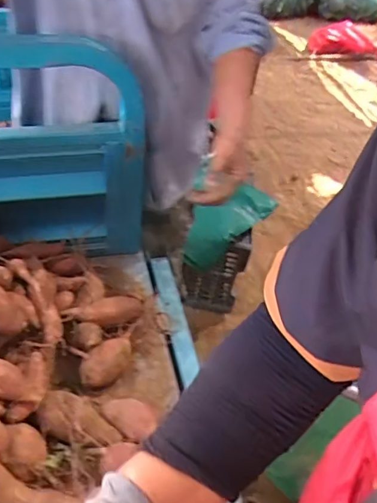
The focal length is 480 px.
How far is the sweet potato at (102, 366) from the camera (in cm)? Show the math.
Endpoints: (81, 383), (131, 343)
Real span ≈ 10.2 cm
Span in pixels = √((131 − 81)² + (383 − 343)²) = 64 px
Depth = focal length × real span / span in pixels = 480 × 10.2 / 64 = 76.5 cm
